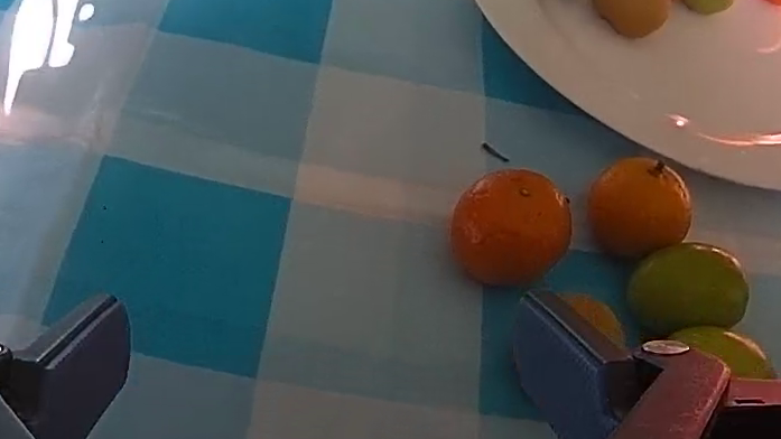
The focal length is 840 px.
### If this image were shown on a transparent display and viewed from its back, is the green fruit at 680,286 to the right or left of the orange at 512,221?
Left

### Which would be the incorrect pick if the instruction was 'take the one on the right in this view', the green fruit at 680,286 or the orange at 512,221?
The orange

